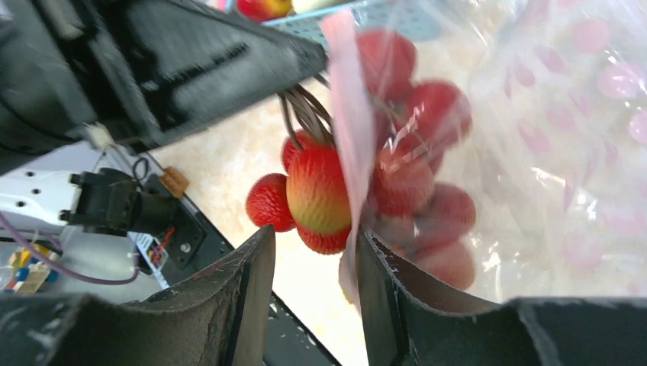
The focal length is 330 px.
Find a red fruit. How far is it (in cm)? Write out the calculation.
Position in the image: (387, 51)
Opposite edges: (386, 30), (386, 100)
Size in the image = 100 - 30 = 70 px
True size ≈ 3.3 cm
Depth = focal length · true size / size in the image = 330 · 3.3 / 70 = 15.6 cm
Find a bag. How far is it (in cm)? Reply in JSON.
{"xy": [490, 121], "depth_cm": 32.5}
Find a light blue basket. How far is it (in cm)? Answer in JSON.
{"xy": [407, 15], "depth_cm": 34.3}
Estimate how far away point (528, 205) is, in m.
0.292
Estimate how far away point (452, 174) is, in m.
0.332
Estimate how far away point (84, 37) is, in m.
0.129
